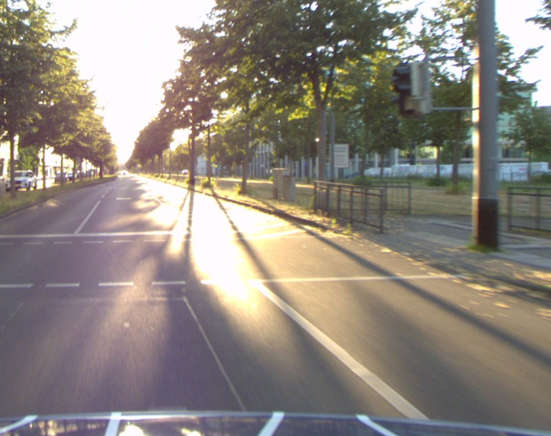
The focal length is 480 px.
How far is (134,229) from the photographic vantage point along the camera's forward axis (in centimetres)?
1323

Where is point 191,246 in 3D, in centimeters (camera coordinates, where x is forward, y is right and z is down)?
(1030, -183, 63)

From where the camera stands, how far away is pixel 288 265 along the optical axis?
879cm

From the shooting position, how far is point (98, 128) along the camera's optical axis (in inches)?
1916

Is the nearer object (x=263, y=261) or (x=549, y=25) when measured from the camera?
(x=263, y=261)

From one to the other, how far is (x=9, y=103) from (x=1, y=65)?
5.62 ft

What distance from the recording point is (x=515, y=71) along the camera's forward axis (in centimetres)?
2660

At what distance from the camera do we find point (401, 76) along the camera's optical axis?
9.06m

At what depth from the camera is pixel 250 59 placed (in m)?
15.6

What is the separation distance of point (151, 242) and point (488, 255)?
615 cm

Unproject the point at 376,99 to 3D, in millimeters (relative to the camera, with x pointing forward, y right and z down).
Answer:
(36914, 6375, -8317)

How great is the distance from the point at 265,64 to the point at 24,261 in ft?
38.2

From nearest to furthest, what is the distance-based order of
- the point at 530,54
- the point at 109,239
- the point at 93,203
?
1. the point at 109,239
2. the point at 93,203
3. the point at 530,54

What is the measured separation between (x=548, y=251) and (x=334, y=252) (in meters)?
3.61

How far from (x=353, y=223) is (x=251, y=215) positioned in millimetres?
4610

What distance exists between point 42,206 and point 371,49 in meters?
15.3

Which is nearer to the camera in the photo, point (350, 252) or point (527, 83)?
point (350, 252)

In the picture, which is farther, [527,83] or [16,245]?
[527,83]

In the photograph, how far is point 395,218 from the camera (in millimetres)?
15753

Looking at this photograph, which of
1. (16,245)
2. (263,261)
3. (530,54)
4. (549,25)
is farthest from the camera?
(530,54)

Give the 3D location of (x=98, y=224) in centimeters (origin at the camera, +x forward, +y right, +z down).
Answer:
(1403, -539, 28)

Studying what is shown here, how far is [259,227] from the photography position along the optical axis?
13878 mm

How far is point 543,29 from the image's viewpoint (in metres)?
20.0
